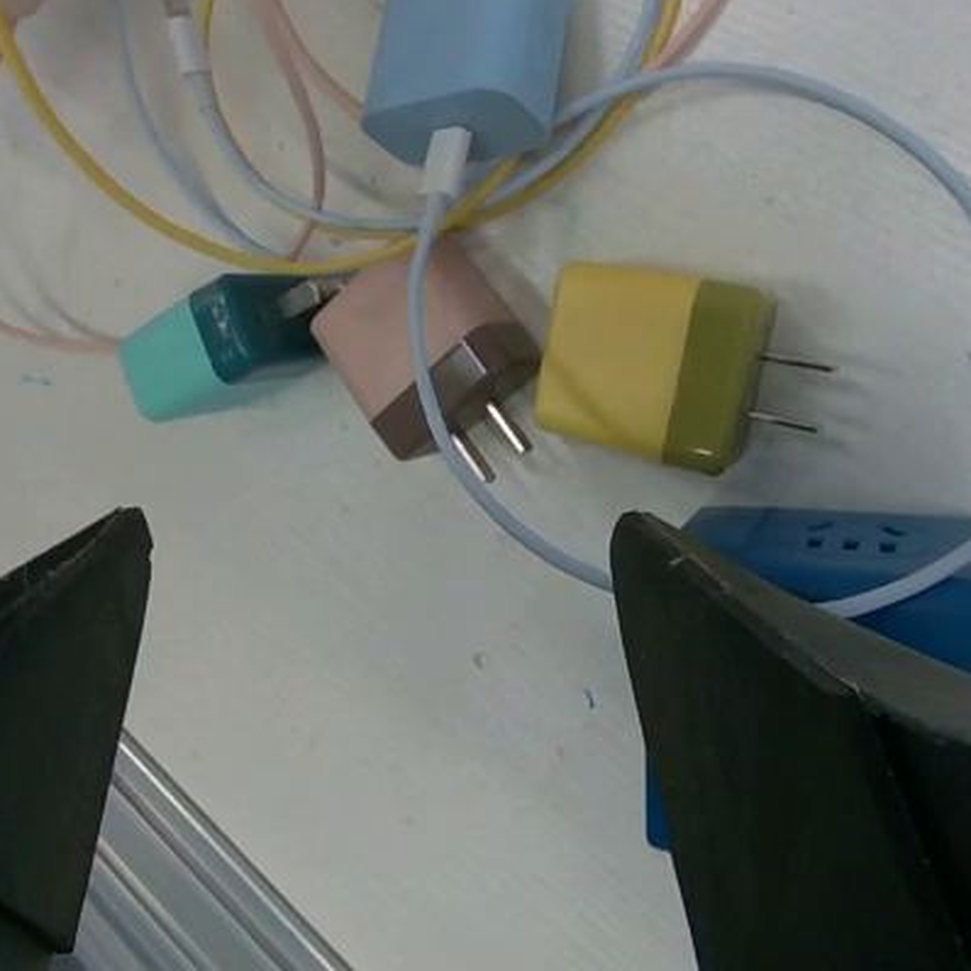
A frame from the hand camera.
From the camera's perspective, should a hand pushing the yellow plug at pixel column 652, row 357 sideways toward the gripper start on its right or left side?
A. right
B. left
A.
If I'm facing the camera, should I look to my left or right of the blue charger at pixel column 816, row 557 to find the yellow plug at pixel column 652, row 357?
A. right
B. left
A.
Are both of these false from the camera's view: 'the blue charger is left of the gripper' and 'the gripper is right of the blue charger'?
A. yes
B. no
A.
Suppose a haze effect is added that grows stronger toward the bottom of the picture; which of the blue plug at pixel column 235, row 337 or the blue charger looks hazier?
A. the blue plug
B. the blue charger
B.
